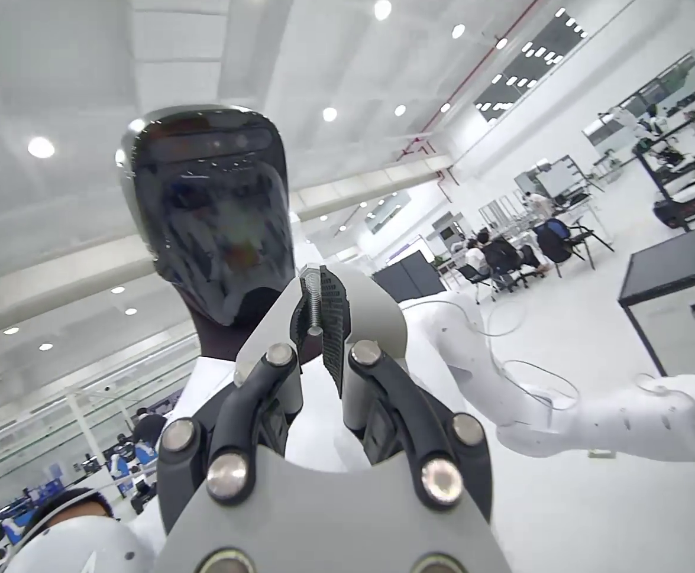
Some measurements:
What's the z-distance of the point at (422, 416) from the camera in meters? Just the number. 0.07
Give the 3D distance separating the point at (165, 374) and the point at (200, 0). Report lengths in meters. Just the number. 5.52
Looking at this photo, what's the depth of the point at (130, 402) in meters? Just the number. 4.78
If I drew a straight line from the point at (591, 295) to the point at (422, 416), how long would it be in meters? Just the number. 3.63
Give me the range from the camera to the point at (537, 122). Report lengths in meters. Just the number. 4.92
The point at (250, 176) is how far from the camera in meters? Just the number. 0.27
quick q: the point at (165, 374) under 10 metres from the cam? Write 1 for yes and 0 for no. 1
